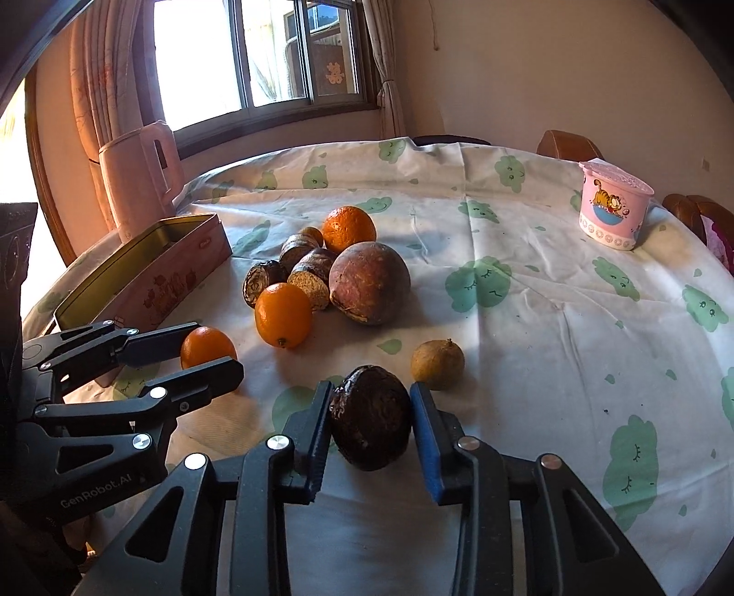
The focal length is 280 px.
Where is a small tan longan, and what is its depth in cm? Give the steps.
Pixel: (437, 365)
Edges: (437, 339), (437, 390)
Apparent size = 390 - 339 = 51 px
True size ≈ 2.4 cm
Depth = focal length · true size / apparent size = 280 · 2.4 / 51 = 13.2 cm
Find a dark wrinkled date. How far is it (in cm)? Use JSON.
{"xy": [370, 417], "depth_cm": 9.5}
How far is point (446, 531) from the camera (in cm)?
8.3
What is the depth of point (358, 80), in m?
1.625
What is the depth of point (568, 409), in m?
0.113
